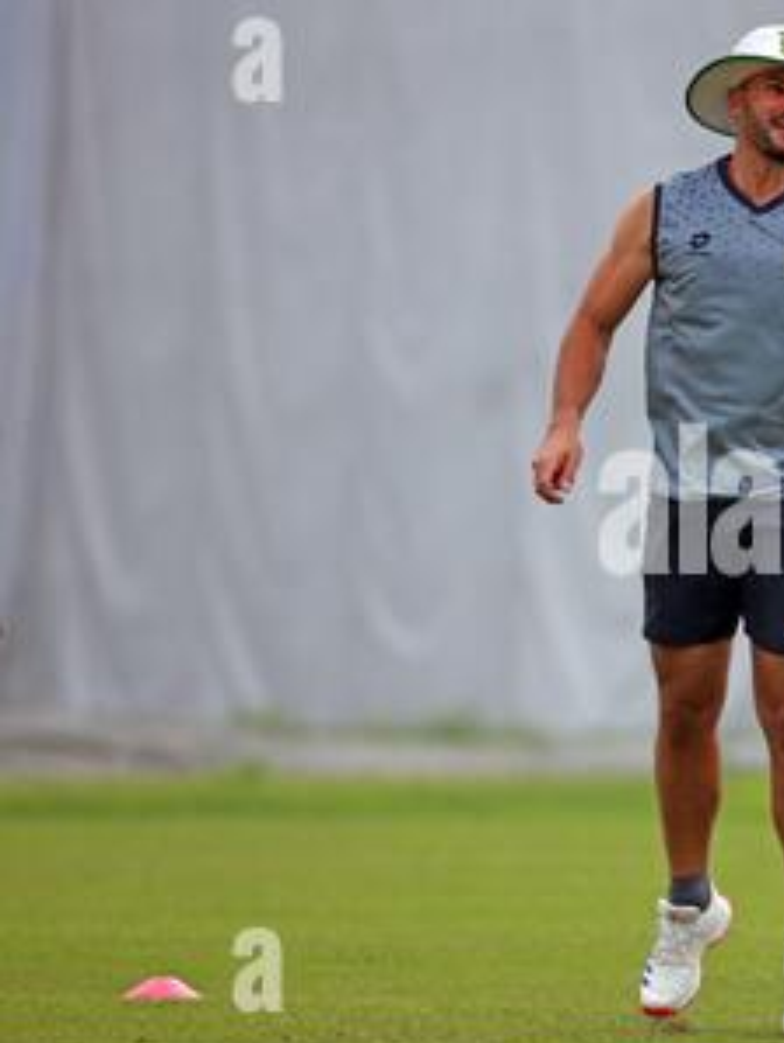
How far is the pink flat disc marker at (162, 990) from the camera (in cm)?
1620.3
